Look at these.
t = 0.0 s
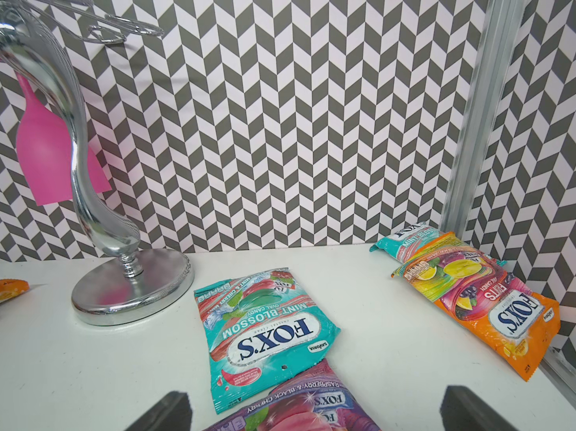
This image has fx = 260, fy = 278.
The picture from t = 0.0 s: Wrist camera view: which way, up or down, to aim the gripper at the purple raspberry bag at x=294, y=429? Down
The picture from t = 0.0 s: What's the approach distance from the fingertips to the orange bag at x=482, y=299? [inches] Approx. 7.2 inches
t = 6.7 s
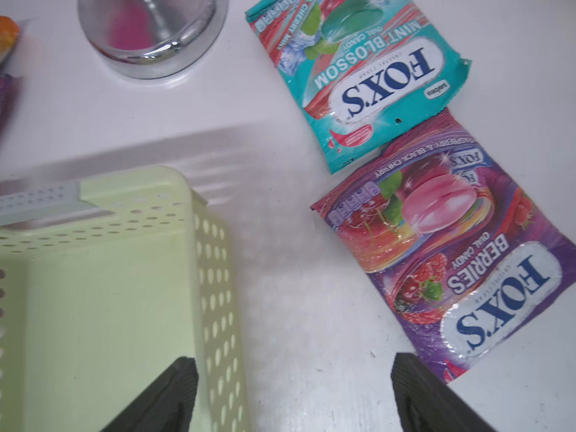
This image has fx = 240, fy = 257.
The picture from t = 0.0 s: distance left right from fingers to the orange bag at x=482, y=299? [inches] Right: 8.1 inches
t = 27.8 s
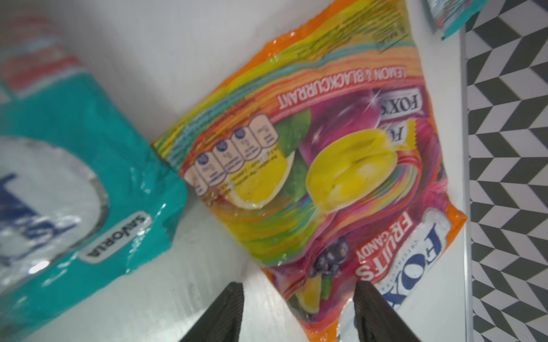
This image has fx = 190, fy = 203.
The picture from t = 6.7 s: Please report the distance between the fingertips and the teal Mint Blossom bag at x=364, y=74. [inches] Approx. 8.3 inches
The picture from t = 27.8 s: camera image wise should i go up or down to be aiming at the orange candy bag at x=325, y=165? Up
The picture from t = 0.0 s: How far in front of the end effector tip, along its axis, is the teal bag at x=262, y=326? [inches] Approx. 6.3 inches
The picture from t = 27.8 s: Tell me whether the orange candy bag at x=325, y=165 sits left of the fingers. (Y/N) N
